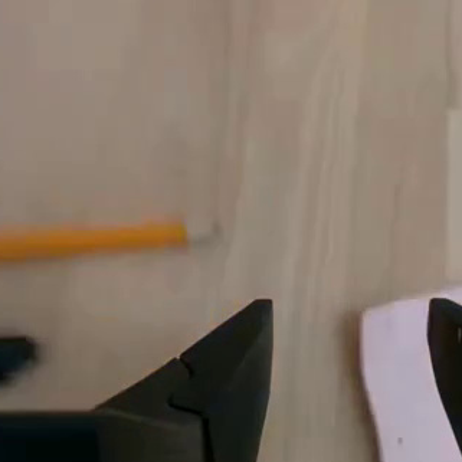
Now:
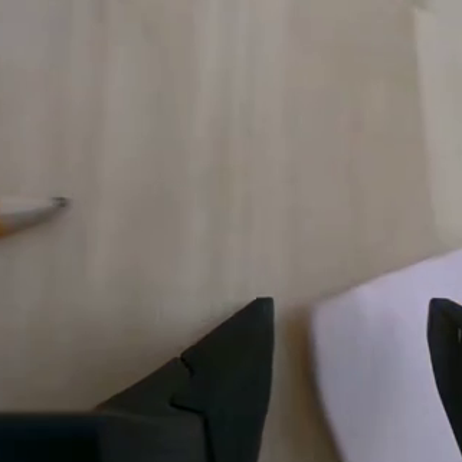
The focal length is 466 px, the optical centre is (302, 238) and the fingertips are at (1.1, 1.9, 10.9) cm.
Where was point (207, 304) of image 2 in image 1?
[294, 308]
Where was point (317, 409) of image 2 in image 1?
[362, 393]
